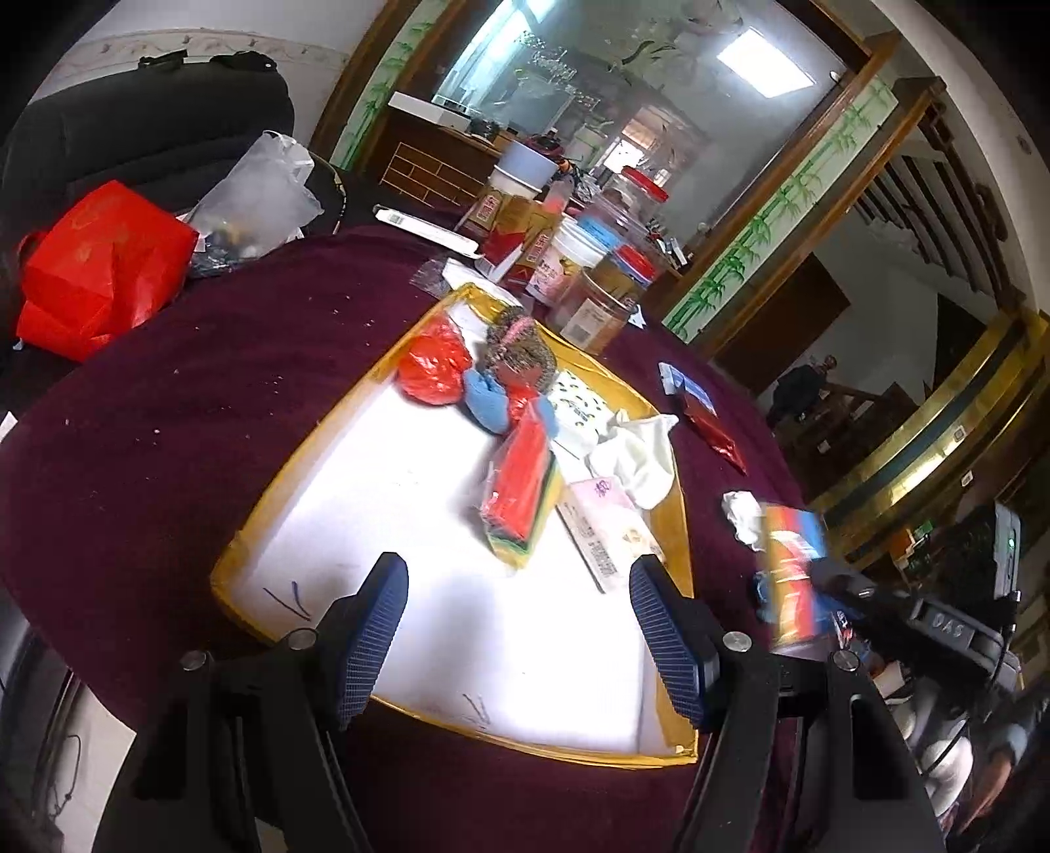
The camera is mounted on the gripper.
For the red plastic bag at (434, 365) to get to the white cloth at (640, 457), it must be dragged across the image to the right.
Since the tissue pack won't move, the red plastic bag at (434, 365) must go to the right in the image to meet it.
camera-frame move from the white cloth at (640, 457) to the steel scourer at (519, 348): 9.9 cm left, 8.3 cm up and 1.4 cm back
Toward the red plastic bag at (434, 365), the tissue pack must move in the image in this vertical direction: up.
